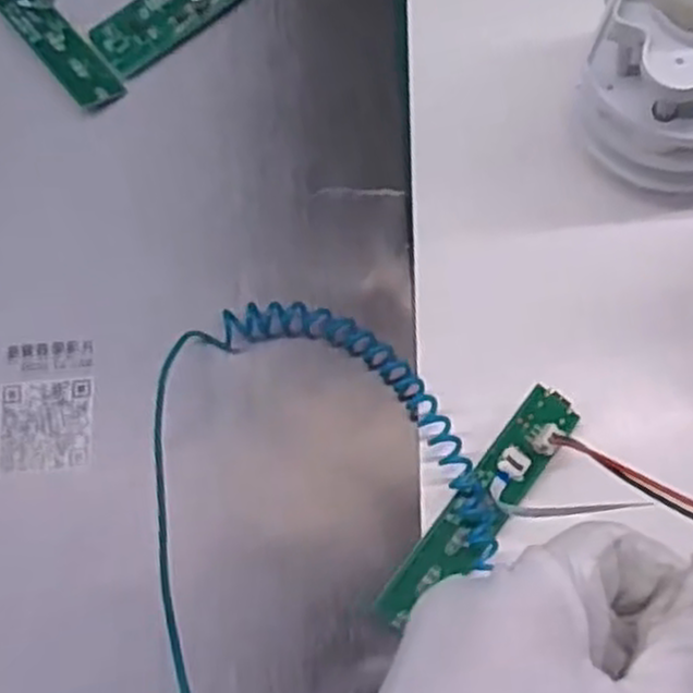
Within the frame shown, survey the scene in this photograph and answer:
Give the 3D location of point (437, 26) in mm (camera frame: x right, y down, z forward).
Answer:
(34, -114, 307)

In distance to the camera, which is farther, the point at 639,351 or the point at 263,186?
the point at 263,186

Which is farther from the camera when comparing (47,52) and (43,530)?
(47,52)

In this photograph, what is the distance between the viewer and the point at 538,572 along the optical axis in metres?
0.174

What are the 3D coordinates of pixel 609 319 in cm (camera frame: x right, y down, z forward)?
(8.8, -0.9, 26.9)

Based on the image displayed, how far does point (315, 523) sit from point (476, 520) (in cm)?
5.0

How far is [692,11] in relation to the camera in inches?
8.48

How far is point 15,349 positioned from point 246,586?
4.33 inches

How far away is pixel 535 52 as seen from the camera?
0.299 m

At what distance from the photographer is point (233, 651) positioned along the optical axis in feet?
0.822

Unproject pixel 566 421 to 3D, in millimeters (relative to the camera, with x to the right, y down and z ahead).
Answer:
(67, 23, 246)

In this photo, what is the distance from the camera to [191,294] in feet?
0.945

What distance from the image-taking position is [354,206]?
0.946 ft

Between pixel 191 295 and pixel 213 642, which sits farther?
pixel 191 295

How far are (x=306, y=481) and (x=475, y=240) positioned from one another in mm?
97

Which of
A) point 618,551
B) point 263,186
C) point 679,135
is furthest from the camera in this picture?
point 263,186

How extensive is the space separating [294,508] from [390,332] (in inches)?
2.46

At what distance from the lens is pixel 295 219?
0.292m

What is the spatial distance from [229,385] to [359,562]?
0.071 metres

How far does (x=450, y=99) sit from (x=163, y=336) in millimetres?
126

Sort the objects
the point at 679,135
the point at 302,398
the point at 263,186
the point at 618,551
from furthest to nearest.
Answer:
the point at 263,186
the point at 302,398
the point at 679,135
the point at 618,551

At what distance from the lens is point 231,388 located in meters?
0.278

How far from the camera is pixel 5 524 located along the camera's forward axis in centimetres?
27.6
